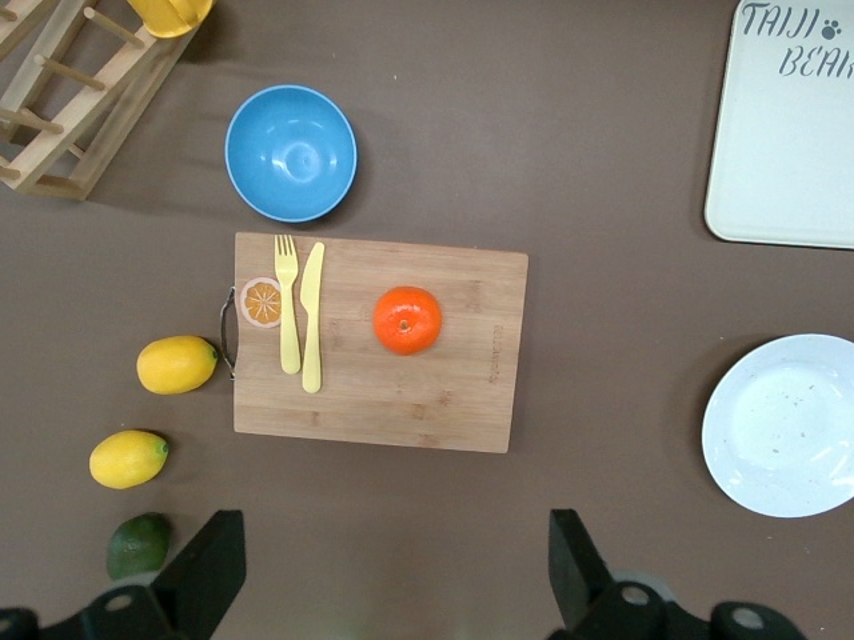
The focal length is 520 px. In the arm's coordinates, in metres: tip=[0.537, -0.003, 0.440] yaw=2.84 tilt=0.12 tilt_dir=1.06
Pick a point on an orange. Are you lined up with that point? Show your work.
Orange: pixel (407, 312)
Spot straight below the gripper: (430, 310)
Error right in the picture ≈ -0.023 m
Error up in the picture ≈ -0.001 m
Picture right, in the arm's axes = (cos(yaw), sin(yaw)) = (cos(2.84), sin(2.84)) = (-0.955, 0.297)
Picture up, in the arm's axes = (-sin(yaw), cos(yaw)) = (-0.297, -0.955)
Move = error right × picture right + error up × picture up = -0.023 × (-0.955, 0.297) + (-0.001) × (-0.297, -0.955) = (0.022, -0.006) m
Goal = tip + move = (0.537, -0.003) + (0.022, -0.006) = (0.559, -0.009) m
Length of the move = √(0.022² + (-0.006)²) = 0.023 m
Lined up (within 0.02 m)? 0.023 ≥ 0.02, so no
